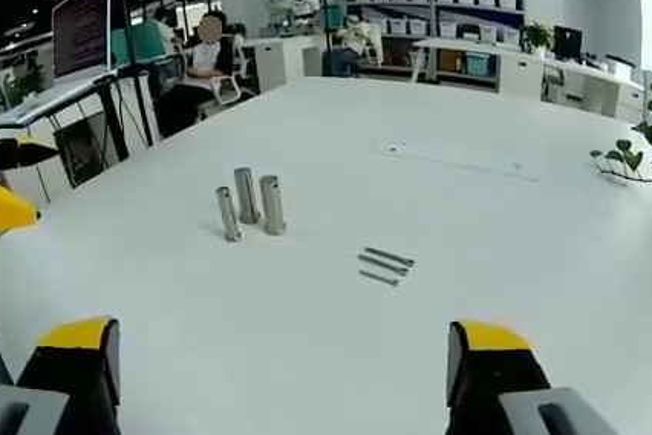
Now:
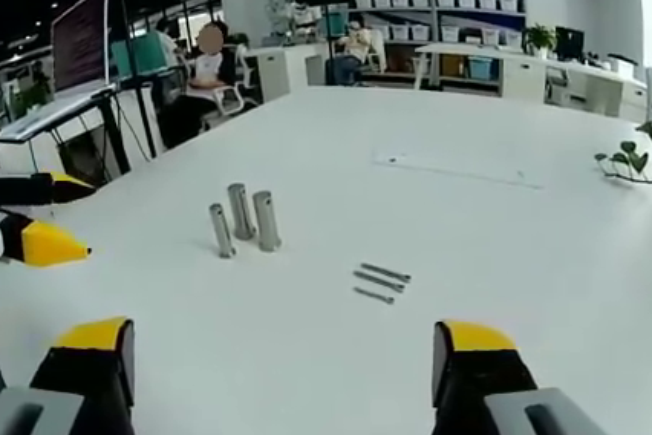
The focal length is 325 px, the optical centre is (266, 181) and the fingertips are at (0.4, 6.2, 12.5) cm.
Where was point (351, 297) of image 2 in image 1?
[355, 281]
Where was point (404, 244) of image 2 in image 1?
[406, 230]
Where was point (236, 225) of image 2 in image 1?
[241, 209]
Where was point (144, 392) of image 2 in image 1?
[132, 389]
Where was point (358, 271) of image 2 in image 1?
[363, 255]
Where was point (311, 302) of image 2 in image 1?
[317, 284]
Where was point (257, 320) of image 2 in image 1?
[264, 302]
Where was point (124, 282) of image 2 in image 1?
[127, 266]
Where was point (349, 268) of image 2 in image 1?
[354, 252]
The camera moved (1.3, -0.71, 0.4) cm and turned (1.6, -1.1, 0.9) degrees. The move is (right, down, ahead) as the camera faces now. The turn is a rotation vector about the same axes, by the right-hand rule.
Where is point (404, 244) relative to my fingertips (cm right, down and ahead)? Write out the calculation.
Same point in image 1: (406, 230)
Lens distortion: small
Corrected for the turn = (406, 230) rotated by (-1.6, 1.1, -0.9) degrees = (415, 237)
Shift in x = 415 − 404 = 11 px
Pixels from centre = 415 − 266 = 149 px
Depth = (focal length × move right − pixels from centre × move ahead) / shift = (325 × 1.3 − 149 × 0.4) / 11 = (422.5 − 59.6) / 11 = 362.9 / 11 = 33.0 cm
Right of the camera ≈ 15.1 cm
Down from the camera ≈ 6.9 cm
From the fingertips = (right, down, depth) − fingertips = (15.1, 6.9, 33.0) − (0.4, 6.2, 12.5) = (14.7, 0.7, 20.5) cm
Would the fingertips close on that exact spot? no
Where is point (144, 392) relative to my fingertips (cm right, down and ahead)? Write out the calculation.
Same point in image 1: (132, 389)
Lens distortion: too large to triangulate
Depth by eye ≈ 20.0 cm
Right of the camera ≈ -9.5 cm
Down from the camera ≈ 16.4 cm
From the fingertips = (right, down, depth) − fingertips = (-9.5, 16.4, 20.0) − (0.4, 6.2, 12.5) = (-9.9, 10.2, 7.5) cm
Would the fingertips close on that exact spot? no
